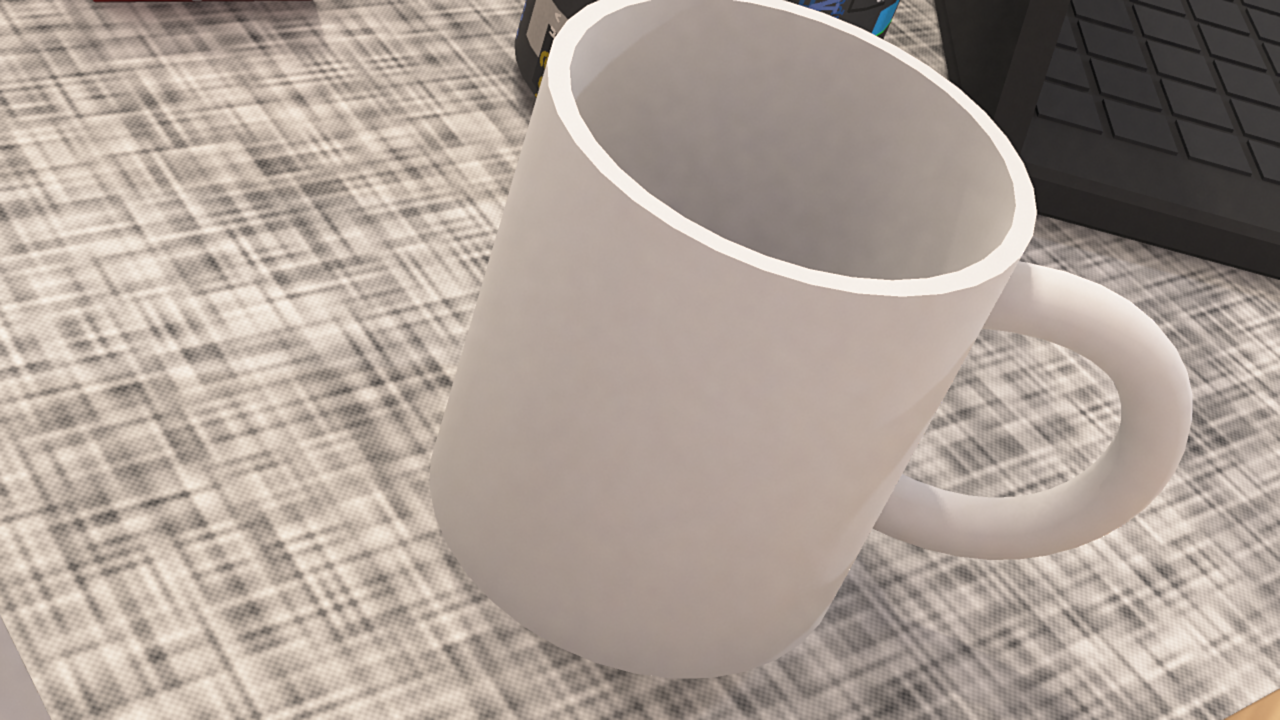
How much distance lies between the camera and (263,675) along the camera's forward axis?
233mm

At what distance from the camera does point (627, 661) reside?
0.25 meters

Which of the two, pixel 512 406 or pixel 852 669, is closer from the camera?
pixel 512 406

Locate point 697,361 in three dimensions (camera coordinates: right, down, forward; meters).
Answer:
(0.007, 0.000, 0.214)

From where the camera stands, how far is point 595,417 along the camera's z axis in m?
0.23

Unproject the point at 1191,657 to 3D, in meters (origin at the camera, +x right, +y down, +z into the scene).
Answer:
(0.093, 0.050, 0.289)

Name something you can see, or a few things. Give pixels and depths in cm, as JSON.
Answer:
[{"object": "mug", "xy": [737, 384], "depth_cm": 21.5}]

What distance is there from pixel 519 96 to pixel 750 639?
0.15 m

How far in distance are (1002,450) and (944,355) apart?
98 mm

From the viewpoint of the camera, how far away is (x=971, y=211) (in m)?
0.25

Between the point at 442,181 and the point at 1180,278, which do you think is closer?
the point at 442,181

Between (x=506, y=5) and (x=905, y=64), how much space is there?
0.503 feet

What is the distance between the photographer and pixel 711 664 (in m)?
0.25

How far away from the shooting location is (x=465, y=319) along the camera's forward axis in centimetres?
30.1

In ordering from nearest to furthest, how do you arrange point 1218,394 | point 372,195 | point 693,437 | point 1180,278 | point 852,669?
point 693,437 < point 852,669 < point 372,195 < point 1218,394 < point 1180,278

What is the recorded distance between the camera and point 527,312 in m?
0.23

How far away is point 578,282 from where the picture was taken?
219mm

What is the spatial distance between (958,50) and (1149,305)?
8.1 centimetres
